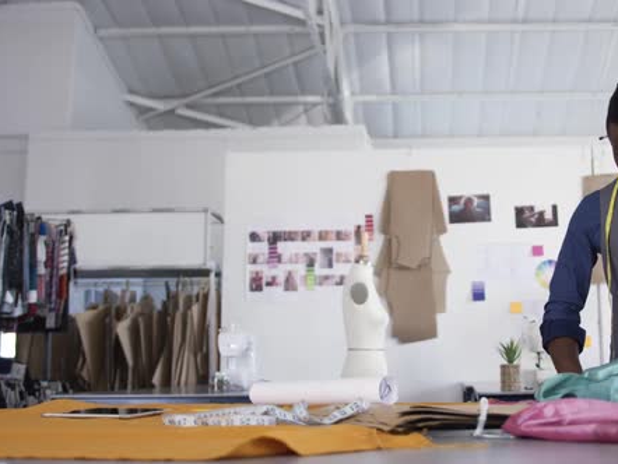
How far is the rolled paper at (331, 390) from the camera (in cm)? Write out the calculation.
Endpoints: (249, 391), (397, 389)
Real size ≈ 28.7 cm
Size in the image = √((397 − 249)² + (391 − 389)²) = 148 px
Focal length ≈ 810 px
Distance = focal length × real size ÷ size in the image = 810 × 28.7 ÷ 148 = 157.1 cm
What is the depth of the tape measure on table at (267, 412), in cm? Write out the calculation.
Endpoints: (163, 416), (361, 412)
Real size ≈ 26.4 cm
Size in the image = √((361 − 163)² + (416 − 412)²) = 198 px
Distance = focal length × real size ÷ size in the image = 810 × 26.4 ÷ 198 = 108.0 cm
